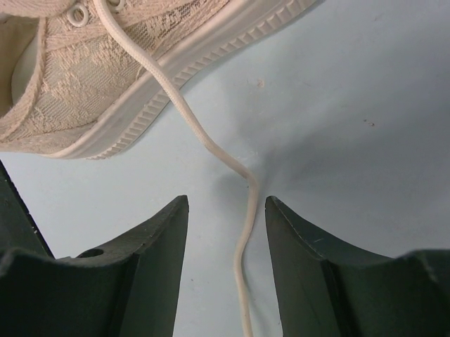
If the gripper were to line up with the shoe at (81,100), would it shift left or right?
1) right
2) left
2)
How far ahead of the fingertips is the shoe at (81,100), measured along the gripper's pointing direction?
2.2 centimeters.
